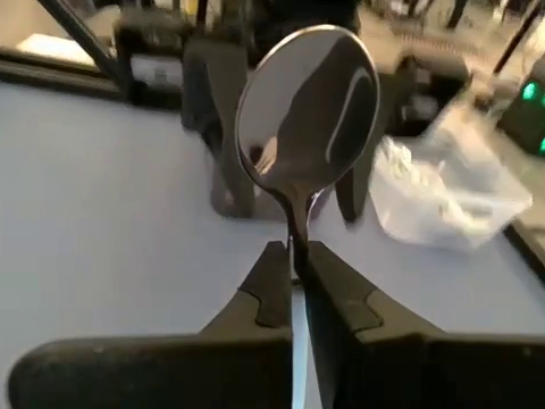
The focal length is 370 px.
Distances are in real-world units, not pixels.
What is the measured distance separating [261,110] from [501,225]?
1.271ft

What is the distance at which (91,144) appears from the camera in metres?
0.43

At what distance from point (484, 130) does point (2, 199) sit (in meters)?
3.56

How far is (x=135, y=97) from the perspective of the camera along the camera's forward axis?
1.681 ft

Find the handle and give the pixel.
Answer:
(298, 340)

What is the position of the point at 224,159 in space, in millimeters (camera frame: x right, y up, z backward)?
(-24, 22, -184)

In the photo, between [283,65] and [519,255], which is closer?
[283,65]

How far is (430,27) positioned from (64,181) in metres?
5.26

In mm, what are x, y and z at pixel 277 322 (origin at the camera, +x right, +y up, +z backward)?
(1, -20, -63)

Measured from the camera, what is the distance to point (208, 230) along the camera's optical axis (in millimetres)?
367

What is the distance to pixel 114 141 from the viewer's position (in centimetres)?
44.1

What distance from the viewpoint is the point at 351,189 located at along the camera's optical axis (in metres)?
0.18

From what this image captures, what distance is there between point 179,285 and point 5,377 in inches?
5.19

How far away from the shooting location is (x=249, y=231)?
0.38 meters

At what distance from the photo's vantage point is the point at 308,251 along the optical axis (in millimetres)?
98

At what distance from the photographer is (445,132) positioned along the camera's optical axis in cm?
52.7

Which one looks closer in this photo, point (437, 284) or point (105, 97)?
point (437, 284)

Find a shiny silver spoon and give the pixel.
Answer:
(308,102)

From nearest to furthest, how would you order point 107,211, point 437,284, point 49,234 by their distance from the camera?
point 49,234, point 107,211, point 437,284
